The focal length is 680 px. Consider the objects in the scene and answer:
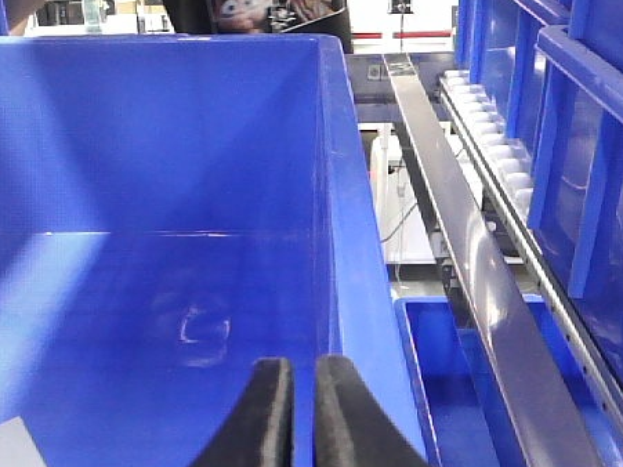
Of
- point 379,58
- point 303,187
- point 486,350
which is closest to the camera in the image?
point 486,350

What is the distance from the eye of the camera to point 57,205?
0.586m

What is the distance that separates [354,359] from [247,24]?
929 millimetres

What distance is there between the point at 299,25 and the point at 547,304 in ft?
2.248

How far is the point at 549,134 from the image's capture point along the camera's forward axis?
545 millimetres

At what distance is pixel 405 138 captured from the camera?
0.724m

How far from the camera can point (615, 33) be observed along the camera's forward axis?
456 mm

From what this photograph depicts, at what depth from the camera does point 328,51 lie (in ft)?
1.609

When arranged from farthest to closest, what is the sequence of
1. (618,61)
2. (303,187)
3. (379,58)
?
(379,58), (303,187), (618,61)

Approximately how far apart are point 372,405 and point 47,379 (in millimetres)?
386

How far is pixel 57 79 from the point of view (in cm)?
53.1

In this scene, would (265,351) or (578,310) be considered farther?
(578,310)

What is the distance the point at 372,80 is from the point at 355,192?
72.9cm

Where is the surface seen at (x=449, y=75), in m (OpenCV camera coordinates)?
(0.202, -0.232, 1.013)

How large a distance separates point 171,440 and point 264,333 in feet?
0.356

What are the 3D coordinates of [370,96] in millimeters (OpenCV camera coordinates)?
(82, -191, 954)

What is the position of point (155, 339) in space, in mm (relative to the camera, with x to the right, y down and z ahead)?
(-108, 73, 471)

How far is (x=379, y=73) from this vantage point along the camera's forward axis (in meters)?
0.995

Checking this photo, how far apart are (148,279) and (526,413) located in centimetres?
31.0

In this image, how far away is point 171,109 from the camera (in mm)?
544

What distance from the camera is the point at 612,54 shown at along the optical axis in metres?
0.457

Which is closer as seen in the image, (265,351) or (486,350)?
(486,350)

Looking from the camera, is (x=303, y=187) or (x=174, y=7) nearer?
(x=303, y=187)
